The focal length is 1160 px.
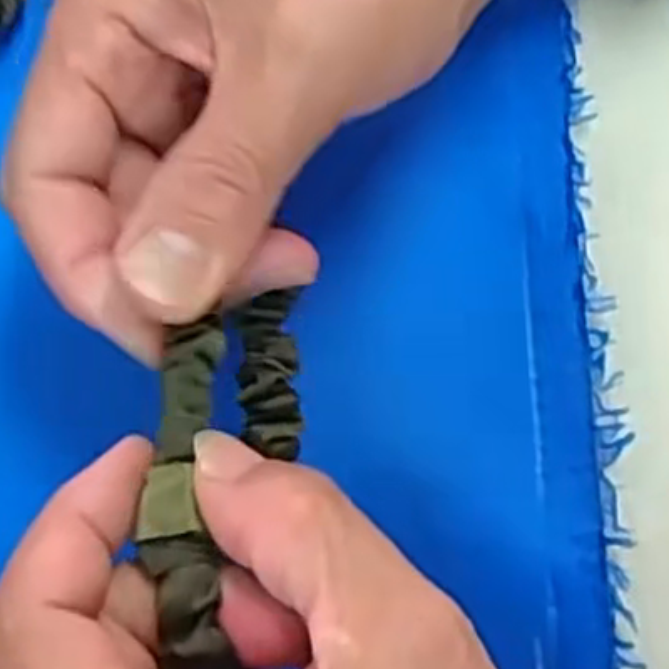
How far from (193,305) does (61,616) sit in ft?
0.203

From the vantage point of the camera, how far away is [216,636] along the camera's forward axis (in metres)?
0.217

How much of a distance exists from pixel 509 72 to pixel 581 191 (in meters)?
0.041

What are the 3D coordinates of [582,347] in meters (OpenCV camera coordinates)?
(0.064, 0.003, 0.305)

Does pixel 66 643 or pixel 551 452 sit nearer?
pixel 66 643

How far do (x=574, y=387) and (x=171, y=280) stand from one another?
12.8cm

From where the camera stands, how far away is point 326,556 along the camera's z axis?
21.0 centimetres

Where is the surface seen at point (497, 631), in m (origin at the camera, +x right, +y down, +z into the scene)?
(0.040, 0.072, 0.287)

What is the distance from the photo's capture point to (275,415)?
0.824 feet

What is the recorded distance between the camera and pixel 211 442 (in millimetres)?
225

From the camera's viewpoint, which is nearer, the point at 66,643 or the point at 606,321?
the point at 66,643

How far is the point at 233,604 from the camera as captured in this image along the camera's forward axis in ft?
0.719

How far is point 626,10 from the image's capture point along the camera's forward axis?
0.332m

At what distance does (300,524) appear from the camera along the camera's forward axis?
21.2 cm

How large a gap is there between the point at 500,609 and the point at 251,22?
15.3cm

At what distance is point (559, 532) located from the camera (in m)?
0.293

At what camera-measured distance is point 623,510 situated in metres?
0.288

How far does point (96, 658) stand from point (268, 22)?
0.403 feet

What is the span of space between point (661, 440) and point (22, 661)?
17.3 cm

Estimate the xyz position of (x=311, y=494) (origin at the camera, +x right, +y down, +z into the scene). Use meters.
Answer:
(-0.004, 0.029, 0.215)
